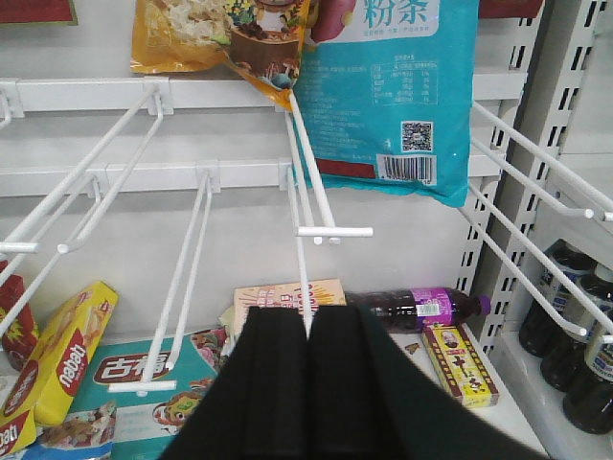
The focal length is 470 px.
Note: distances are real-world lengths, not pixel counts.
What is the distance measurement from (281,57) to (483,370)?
1.523 ft

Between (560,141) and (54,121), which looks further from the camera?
(560,141)

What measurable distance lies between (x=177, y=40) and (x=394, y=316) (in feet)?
1.481

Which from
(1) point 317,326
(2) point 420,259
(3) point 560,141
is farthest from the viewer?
(2) point 420,259

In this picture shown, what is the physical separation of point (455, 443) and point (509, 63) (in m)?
0.575

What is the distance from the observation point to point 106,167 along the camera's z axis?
52.9cm

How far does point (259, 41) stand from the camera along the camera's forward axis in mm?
409

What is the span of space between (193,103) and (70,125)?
14.2cm

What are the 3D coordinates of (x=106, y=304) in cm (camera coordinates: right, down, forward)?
(-26.1, 11.7, 61.9)

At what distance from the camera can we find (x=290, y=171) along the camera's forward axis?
0.539 metres

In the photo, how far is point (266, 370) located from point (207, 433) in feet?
0.064

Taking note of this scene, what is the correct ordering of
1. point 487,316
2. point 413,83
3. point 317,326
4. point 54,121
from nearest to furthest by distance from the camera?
1. point 317,326
2. point 413,83
3. point 54,121
4. point 487,316

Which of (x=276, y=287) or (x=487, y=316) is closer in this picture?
(x=276, y=287)

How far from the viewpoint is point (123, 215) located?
0.591m

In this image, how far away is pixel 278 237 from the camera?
0.635m

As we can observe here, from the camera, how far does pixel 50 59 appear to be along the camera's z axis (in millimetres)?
481

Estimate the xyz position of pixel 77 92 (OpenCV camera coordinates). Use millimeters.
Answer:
(-234, -125, 484)

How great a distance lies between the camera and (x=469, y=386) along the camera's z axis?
58.9cm

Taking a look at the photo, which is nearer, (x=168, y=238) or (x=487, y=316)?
(x=168, y=238)

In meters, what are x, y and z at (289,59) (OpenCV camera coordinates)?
(-0.015, -0.139, 0.421)

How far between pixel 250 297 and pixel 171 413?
0.595ft

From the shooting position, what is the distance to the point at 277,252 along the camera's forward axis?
2.125 ft

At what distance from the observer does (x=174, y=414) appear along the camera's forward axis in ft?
1.683
